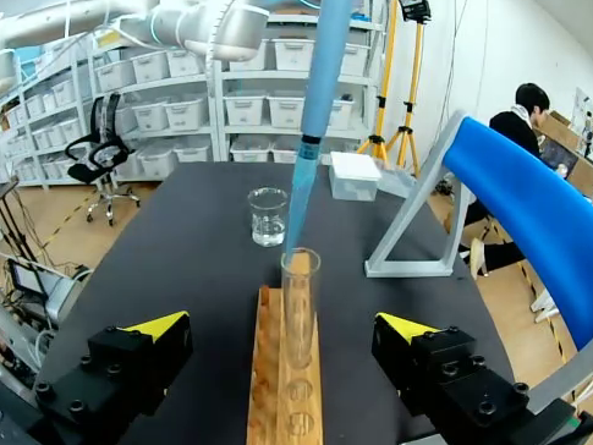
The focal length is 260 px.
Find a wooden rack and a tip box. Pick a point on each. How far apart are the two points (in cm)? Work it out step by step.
Wooden rack: at (286, 386), depth ≈ 18.2 cm
Tip box: at (356, 175), depth ≈ 53.9 cm
Difference across the image ≈ 28.6 cm
Depth difference = 53.9 - 18.2 = 35.7 cm
Straight-line distance = sqrt(difference across the image^2 + depth difference^2) = sqrt(28.6^2 + 35.7^2) = 45.7 cm
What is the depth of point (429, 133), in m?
2.121
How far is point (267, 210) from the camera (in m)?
0.396
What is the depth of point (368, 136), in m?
1.793
